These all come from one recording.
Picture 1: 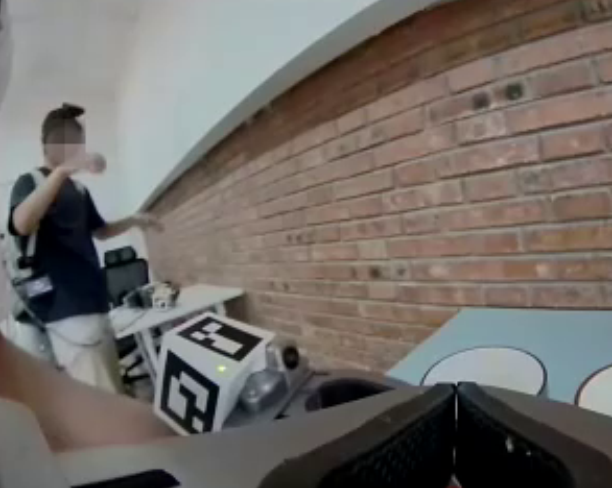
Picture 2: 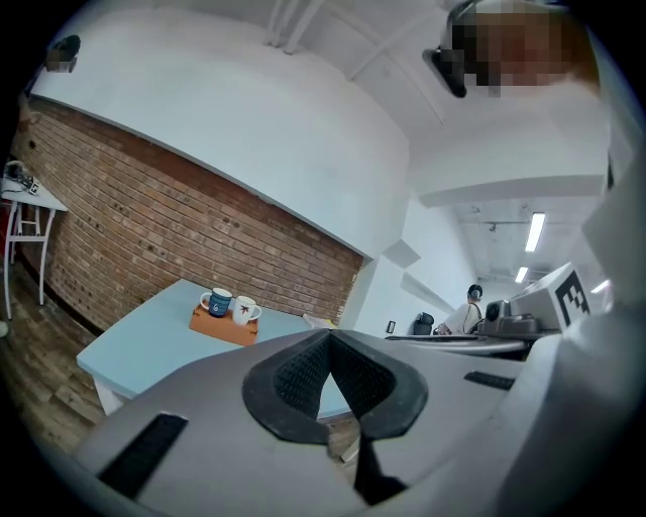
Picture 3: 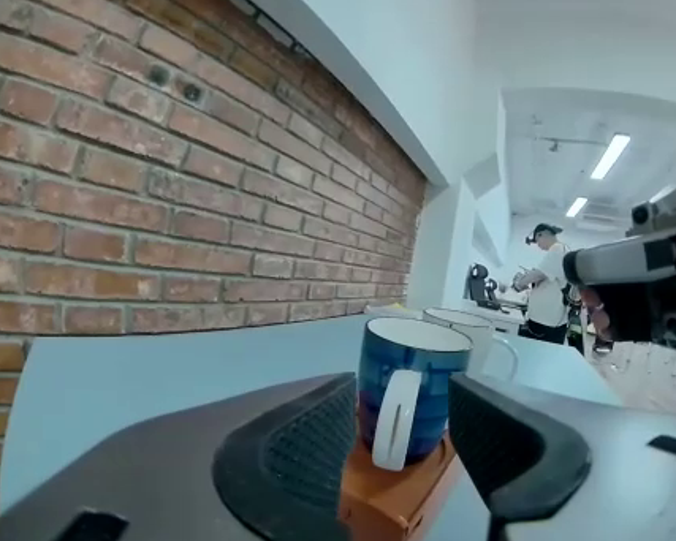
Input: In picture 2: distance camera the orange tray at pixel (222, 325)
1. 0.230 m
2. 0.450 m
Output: 2.
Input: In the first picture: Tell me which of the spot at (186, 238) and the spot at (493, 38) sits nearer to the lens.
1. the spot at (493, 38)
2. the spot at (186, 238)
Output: 1.
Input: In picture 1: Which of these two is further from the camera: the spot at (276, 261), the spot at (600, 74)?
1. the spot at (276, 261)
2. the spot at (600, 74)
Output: 1.
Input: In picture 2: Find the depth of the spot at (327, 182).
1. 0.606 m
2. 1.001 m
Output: 2.
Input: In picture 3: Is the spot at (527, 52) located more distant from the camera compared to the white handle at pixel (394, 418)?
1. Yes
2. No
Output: 1.
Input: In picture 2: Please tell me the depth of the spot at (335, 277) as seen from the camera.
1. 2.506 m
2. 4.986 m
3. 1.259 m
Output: 3.
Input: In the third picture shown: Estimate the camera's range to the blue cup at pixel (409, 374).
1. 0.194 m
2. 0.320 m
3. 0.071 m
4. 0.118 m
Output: 4.
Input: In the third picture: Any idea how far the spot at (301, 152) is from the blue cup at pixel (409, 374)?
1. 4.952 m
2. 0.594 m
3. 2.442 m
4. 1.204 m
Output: 2.
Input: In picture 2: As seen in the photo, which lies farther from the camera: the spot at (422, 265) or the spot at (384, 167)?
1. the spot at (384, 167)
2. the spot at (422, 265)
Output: 2.
